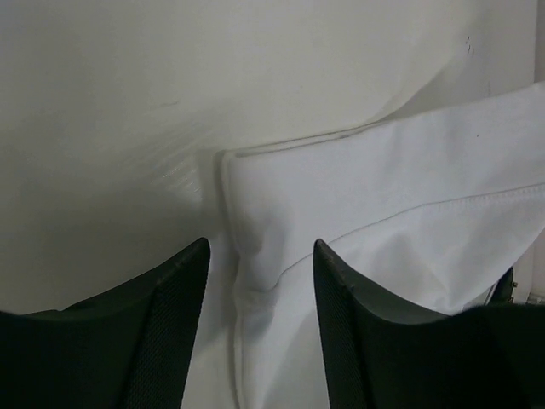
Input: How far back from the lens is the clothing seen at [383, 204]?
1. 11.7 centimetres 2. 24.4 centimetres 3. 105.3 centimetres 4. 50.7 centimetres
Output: 2
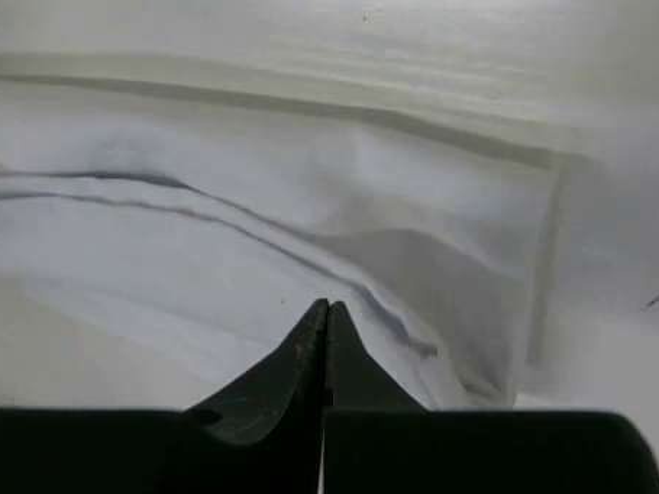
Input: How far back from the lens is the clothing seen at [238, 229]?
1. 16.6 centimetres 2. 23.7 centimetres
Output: 2
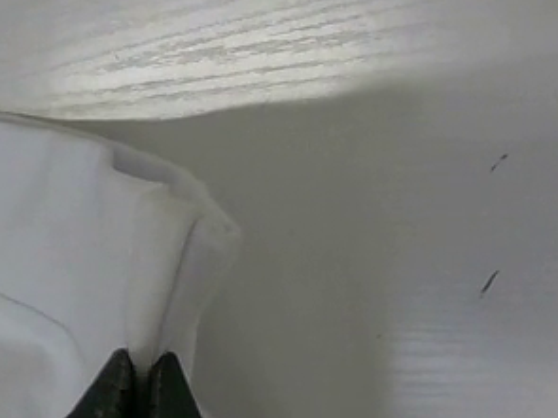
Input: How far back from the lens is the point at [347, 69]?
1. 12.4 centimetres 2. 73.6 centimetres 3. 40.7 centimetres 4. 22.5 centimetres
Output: 4
